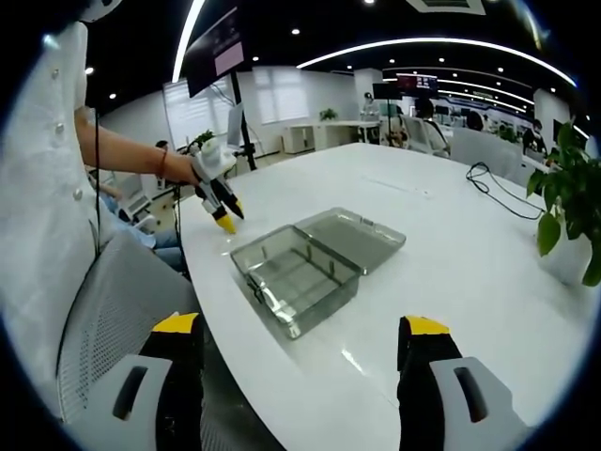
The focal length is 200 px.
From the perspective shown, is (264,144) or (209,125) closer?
(209,125)

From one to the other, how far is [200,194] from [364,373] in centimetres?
41.1

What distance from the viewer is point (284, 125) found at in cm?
490.1

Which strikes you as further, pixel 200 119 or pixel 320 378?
pixel 200 119

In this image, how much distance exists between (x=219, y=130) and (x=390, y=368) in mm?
5290

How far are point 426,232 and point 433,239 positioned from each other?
0.023 meters

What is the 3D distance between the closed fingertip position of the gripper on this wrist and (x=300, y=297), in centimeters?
13.8

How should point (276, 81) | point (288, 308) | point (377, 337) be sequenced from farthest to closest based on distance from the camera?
1. point (276, 81)
2. point (288, 308)
3. point (377, 337)

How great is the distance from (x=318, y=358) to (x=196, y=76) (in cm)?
136.1

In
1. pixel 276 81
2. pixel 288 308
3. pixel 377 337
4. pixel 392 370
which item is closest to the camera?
pixel 392 370

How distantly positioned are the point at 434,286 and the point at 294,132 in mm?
4993

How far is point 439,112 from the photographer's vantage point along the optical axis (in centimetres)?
445.8

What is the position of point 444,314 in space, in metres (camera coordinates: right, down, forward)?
(0.185, 0.108, 0.190)

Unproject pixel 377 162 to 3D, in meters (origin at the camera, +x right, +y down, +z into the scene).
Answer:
(0.334, -0.297, 0.786)

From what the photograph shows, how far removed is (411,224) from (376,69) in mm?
6351

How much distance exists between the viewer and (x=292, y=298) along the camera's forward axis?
26.1 cm

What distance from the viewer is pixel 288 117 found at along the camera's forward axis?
4886 mm

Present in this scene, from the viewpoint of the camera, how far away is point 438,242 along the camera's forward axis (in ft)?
1.002

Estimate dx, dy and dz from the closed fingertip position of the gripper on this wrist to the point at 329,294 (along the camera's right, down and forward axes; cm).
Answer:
(2.6, 0.7, 7.7)

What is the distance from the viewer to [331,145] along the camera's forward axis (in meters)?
3.827

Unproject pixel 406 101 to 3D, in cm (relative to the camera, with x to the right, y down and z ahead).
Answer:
(214.4, -262.0, 302.1)

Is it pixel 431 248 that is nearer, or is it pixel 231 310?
pixel 231 310

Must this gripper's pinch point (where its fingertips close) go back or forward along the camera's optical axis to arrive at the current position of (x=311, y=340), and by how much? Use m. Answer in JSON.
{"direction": "forward", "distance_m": 0.078}

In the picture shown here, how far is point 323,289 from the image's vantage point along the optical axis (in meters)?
0.265

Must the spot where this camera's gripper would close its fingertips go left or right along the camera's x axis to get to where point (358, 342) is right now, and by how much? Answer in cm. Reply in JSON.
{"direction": "right", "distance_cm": 6.0}

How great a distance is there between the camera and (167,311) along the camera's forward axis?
215mm

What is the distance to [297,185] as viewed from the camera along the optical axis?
0.633 meters
